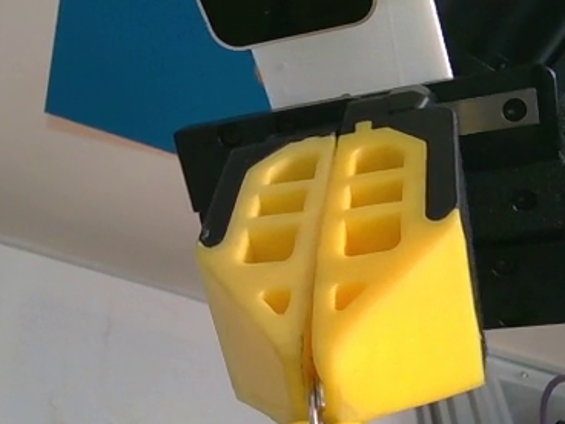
From the lens, the point at (548, 257) is about 15cm away.
The scene depth at the point at (272, 135) is 16cm.
The camera's distance to the point at (485, 315) comes out to 16cm.
Seen from the camera, of the point at (462, 344) and the point at (54, 171) the further one is the point at (54, 171).
The camera sees the point at (442, 217) at a depth of 10cm.
Relative to the camera, the point at (300, 240) sits at a depth of 11cm.
The 3D distance between the point at (485, 315) and the point at (54, 171) comes to 62cm.
